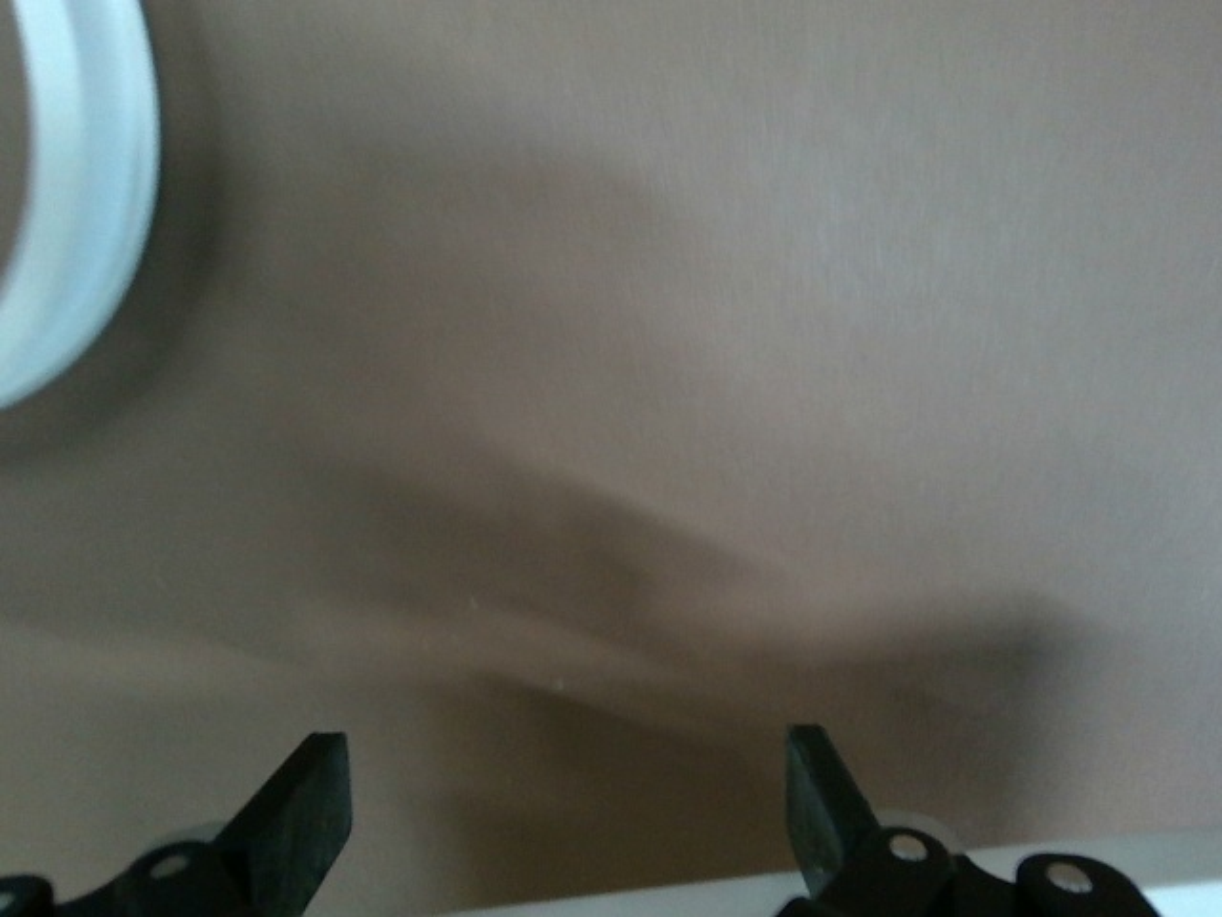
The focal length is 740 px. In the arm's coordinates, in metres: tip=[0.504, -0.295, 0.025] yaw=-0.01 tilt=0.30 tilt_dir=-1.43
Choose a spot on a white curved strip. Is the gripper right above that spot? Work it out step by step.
White curved strip: at (96, 132)
Going straight down, the gripper lands at: (571, 662)
Error right in the picture ≈ -0.080 m
Error up in the picture ≈ 0.126 m
Picture right, in the arm's axes = (cos(yaw), sin(yaw)) = (cos(-0.01), sin(-0.01)) = (1.000, -0.010)
Picture up, in the arm's axes = (-sin(yaw), cos(yaw)) = (0.010, 1.000)
Move = error right · picture right + error up · picture up = -0.080 · (1.000, -0.010) + 0.126 · (0.010, 1.000) = (-0.079, 0.127) m
Target = tip + move = (0.504, -0.295) + (-0.079, 0.127) = (0.425, -0.168) m
Distance to move = √((-0.079)² + 0.127²) = 0.150 m
Lined up (within 0.02 m)? 0.150 ≥ 0.02, so no
